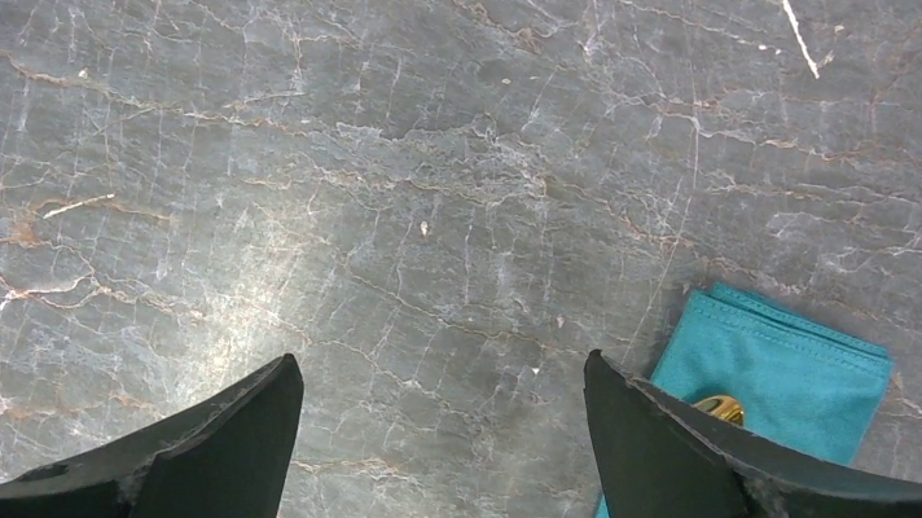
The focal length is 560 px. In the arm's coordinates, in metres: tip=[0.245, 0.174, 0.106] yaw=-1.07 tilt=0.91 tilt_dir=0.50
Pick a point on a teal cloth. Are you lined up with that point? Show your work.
Teal cloth: at (803, 373)
Spot straight below the gripper: (446, 347)
Error right in the picture ≈ 0.148 m
Error up in the picture ≈ -0.010 m
Picture right, in the arm's axes = (cos(yaw), sin(yaw)) = (cos(-1.07), sin(-1.07)) = (0.480, -0.877)
Picture up, in the arm's axes = (-sin(yaw), cos(yaw)) = (0.877, 0.480)
Move = error right × picture right + error up × picture up = 0.148 × (0.480, -0.877) + (-0.010) × (0.877, 0.480) = (0.062, -0.135) m
Target = tip + move = (0.245, 0.174) + (0.062, -0.135) = (0.307, 0.039) m
Length of the move = √(0.062² + (-0.135)²) = 0.149 m
Lined up (within 0.02 m)? 0.149 ≥ 0.02, so no
